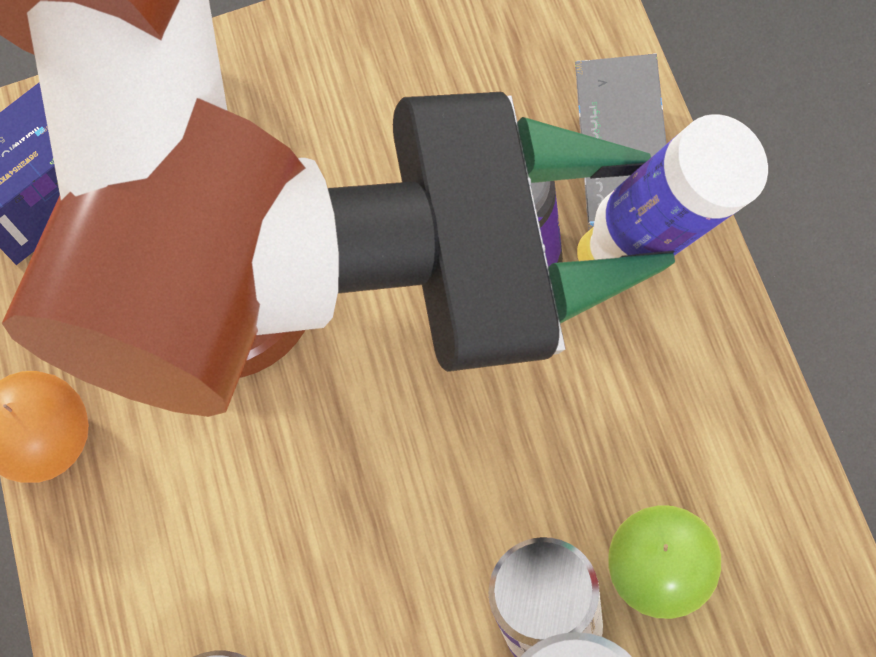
1. Please tell me the depth of the can at 544,593 as seen from the camera. Report lengths in centimeters. Roughly is fine. Don't use digits.
eighty-six centimetres
2. Please tell me the depth of the bottle at 680,191 as seen from the camera. Report lengths in centimeters. Roughly is fine. Don't use digits.
sixty-seven centimetres
3. Please tell me the depth of point 296,634 as seen from the camera. Report lengths in centimeters. Roughly is fine. Don't use digits.
one hundred centimetres
